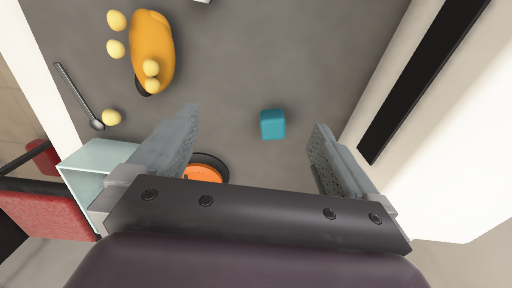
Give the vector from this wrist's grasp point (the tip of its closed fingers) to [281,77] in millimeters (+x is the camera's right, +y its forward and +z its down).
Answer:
(45, 166, -104)

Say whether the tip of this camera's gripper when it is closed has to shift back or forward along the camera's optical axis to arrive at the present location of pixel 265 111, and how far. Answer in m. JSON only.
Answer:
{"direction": "forward", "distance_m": 0.187}

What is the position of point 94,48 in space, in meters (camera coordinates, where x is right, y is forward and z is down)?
(-0.263, 0.295, -0.156)

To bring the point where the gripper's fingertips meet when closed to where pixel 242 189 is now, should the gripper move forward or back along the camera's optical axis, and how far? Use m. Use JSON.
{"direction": "back", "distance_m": 0.087}

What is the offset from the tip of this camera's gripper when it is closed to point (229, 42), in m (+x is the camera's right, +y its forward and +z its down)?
(-0.042, 0.136, -0.149)

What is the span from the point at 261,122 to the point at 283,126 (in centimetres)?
4.0

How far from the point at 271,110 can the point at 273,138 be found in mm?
54

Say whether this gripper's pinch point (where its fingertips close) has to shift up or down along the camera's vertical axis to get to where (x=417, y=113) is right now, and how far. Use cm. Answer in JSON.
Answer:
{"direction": "up", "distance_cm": 2.4}

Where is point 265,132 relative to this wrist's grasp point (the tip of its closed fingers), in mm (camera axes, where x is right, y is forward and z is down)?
(17, 173, -7)

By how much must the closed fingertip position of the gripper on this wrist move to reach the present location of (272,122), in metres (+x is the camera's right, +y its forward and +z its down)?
(0.029, 0.161, -0.024)

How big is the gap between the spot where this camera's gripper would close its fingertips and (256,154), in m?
0.267

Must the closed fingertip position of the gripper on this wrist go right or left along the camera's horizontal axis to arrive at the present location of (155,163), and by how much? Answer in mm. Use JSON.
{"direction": "left", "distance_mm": 46}

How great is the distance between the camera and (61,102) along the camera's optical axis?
363mm

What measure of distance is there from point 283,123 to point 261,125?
0.127ft

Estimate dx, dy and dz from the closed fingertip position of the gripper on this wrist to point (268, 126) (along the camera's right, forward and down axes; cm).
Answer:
(2.2, 16.6, -1.7)

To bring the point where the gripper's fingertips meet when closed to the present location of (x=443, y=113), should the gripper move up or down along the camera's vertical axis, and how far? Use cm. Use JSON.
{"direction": "up", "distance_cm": 2.0}

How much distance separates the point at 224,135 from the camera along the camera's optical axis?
0.389 metres

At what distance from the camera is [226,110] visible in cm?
35.6

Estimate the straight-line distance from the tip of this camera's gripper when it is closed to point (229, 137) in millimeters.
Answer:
245

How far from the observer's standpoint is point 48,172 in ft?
4.397
